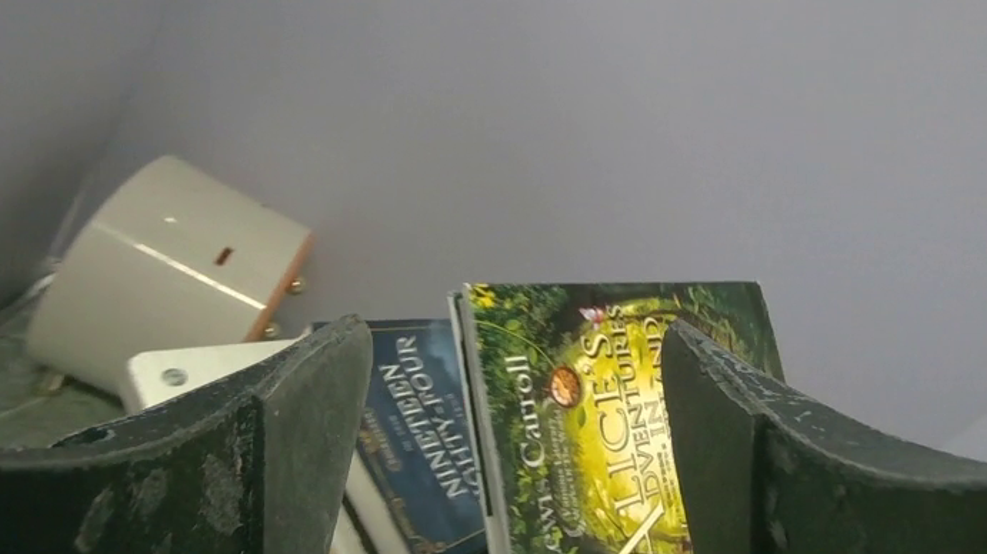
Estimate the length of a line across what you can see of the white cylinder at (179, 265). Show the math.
Physical size ≈ 22.7 cm
Opposite edges: (112, 391), (223, 185)
Size in the image = √((223 - 112)² + (391 - 185)²) = 234 px
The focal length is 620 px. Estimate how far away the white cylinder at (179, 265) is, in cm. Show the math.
Distance from the camera = focal length × physical size / size in the image = 620 × 22.7 / 234 = 60.1 cm
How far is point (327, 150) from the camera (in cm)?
71.4
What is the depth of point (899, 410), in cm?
91.8
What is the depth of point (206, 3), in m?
0.635
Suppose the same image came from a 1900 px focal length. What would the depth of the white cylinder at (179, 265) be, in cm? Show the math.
Distance from the camera = focal length × physical size / size in the image = 1900 × 22.7 / 234 = 184.3 cm
